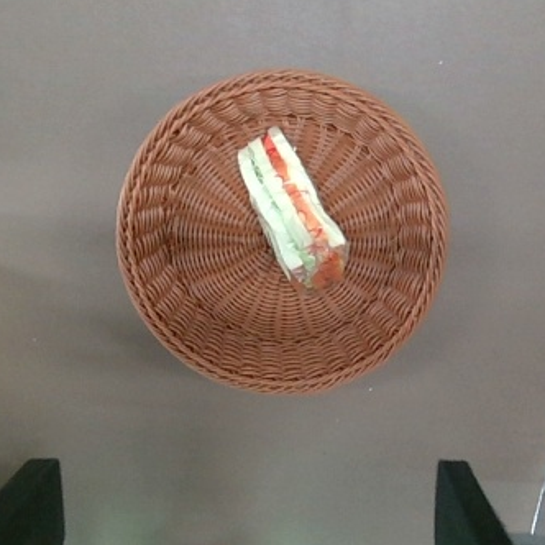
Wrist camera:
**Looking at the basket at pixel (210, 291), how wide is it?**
Maybe 29.1 cm.

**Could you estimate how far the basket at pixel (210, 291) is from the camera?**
62.1 cm, roughly.

